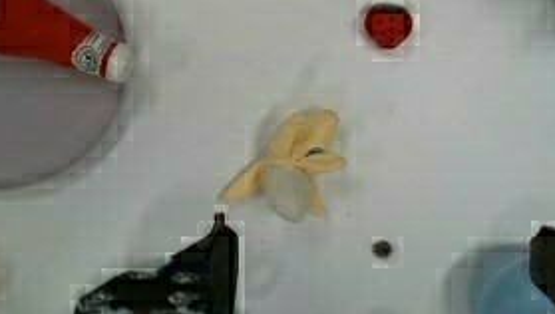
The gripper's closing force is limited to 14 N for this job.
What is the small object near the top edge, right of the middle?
A red strawberry, possibly a toy

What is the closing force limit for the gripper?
14 N

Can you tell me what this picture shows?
A white surface seen from above holds several small objects, including a peeled toy-like banana, a red strawberry and a red bottle with a white cap on a greyish plate, with dark gripper parts at the edges.

What depth would a depth sensor at the camera report for the surface at (392, 136)? Roughly is fine.
582 millimetres

How far is the surface at (412, 94) from me, looking through this camera? Roughly is fine.
584 millimetres

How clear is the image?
It is fairly bright but a bit blurry, with blocky compression marks.

In the actual world, the peeled yellow banana located at (289, 171) is how far from the surface at (34, 209)? Roughly is fine.
236 millimetres

